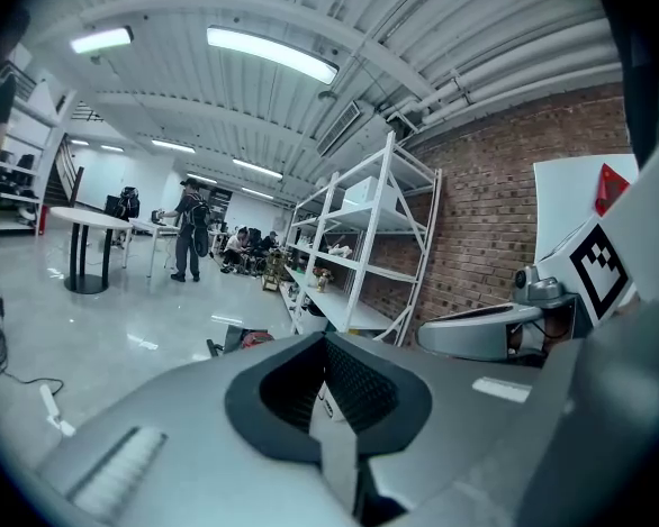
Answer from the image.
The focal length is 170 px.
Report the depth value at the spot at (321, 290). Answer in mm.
around 1782mm
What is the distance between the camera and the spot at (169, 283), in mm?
around 1893mm
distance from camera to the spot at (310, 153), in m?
around 3.039m
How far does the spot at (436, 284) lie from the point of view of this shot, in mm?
around 1221mm
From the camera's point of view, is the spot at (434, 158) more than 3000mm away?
no
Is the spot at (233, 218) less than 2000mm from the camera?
no
